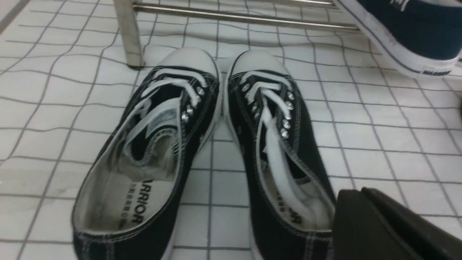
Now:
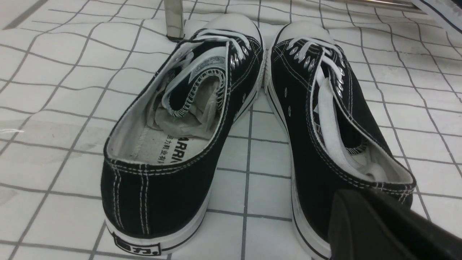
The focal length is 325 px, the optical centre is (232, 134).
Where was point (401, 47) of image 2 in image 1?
[352, 61]
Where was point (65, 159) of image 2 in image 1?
[38, 206]
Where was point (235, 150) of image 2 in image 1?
[198, 182]
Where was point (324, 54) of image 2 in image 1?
[272, 91]
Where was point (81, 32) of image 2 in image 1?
[42, 69]
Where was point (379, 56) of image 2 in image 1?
[330, 72]
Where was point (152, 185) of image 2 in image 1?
[116, 249]
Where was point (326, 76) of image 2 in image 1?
[273, 117]
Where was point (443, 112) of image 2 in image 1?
[387, 128]
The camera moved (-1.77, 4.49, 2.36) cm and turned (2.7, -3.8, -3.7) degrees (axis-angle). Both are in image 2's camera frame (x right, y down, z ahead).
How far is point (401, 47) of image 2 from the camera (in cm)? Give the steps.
In image 1: (352, 61)
Lens distortion: small
With the camera's turn undone = (352, 61) rotated by (-2.7, 3.8, 3.7) degrees = (380, 84)
Disparity in y = 84 - 47 = 37 px
Pixels from centre = 84 - 134 = -50 px
Depth = (focal length * move down - pixels from centre * move ahead) / disparity = (325 * 4.49 - (-50) * 2.36) / 37 = (1459.25 - (-118)) / 37 = 1577.25 / 37 = 42.6 cm
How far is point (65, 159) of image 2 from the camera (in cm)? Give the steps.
In image 1: (38, 206)
Lens distortion: small
With the camera's turn undone = (38, 206) rotated by (-2.7, 3.8, 3.7) degrees = (60, 208)
Disparity in y = 208 - 159 = 49 px
Pixels from centre = 208 - 134 = 74 px
Depth = (focal length * move down - pixels from centre * move ahead) / disparity = (325 * 4.49 - 74 * 2.36) / 49 = (1459.25 - 174.64) / 49 = 1284.61 / 49 = 26.2 cm
